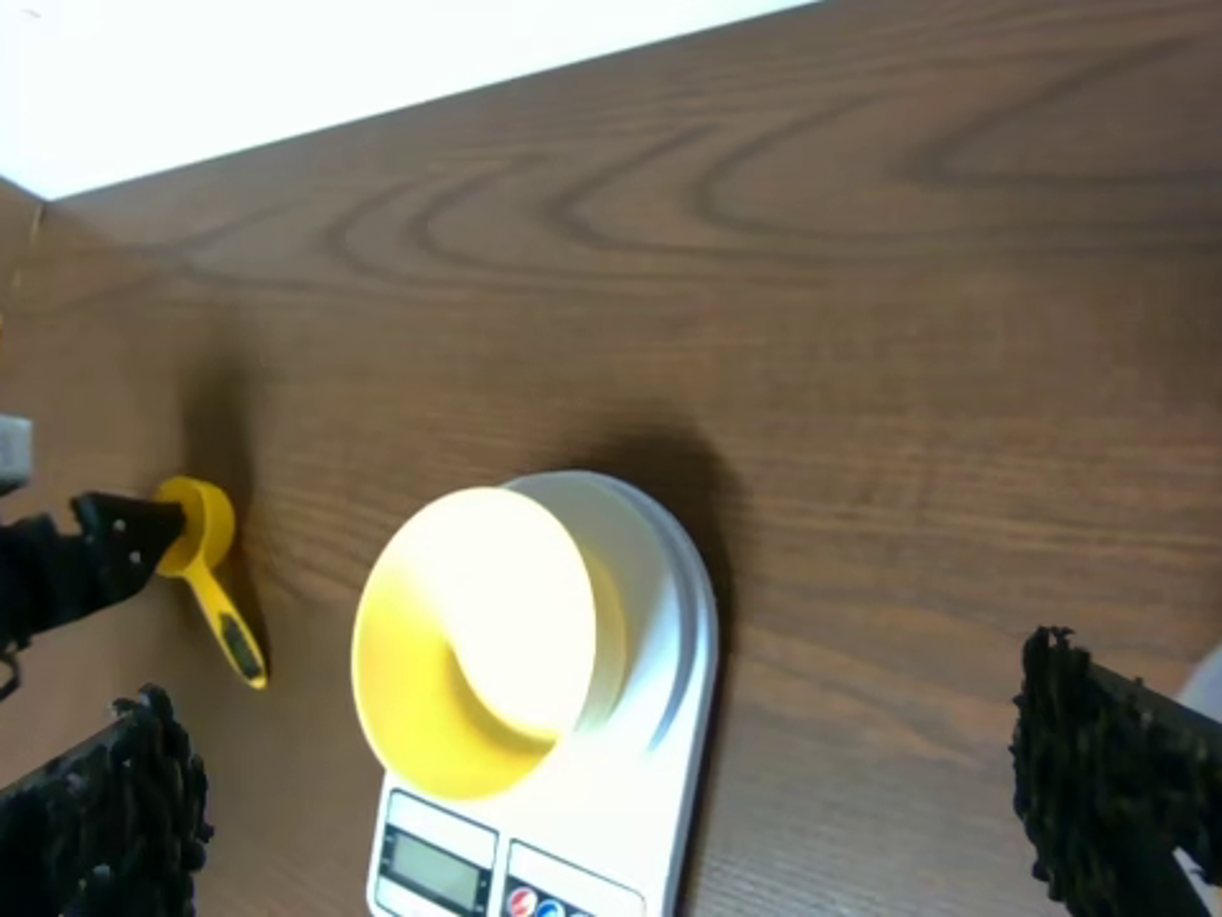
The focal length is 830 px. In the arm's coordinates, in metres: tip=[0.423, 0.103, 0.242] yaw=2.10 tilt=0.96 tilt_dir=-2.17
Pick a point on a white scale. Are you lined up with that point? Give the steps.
White scale: at (563, 849)
Spot straight below the gripper: (945, 792)
Error right in the picture ~ -0.148 m
Error up in the picture ~ -0.023 m
Picture right, in the arm's axes = (cos(yaw), sin(yaw)) = (cos(2.10), sin(2.10)) = (-0.505, 0.863)
Picture up, in the arm's axes = (-sin(yaw), cos(yaw)) = (-0.863, -0.505)
Move = error right * picture right + error up * picture up = -0.148 * (-0.505, 0.863) + (-0.023) * (-0.863, -0.505) = (0.095, -0.116) m
Target = tip + move = (0.423, 0.103) + (0.095, -0.116) = (0.518, -0.013) m
Distance to move = sqrt(0.095**2 + (-0.116)**2) = 0.150 m
Lined up (within 0.02 m)? 0.150 >= 0.02, so no
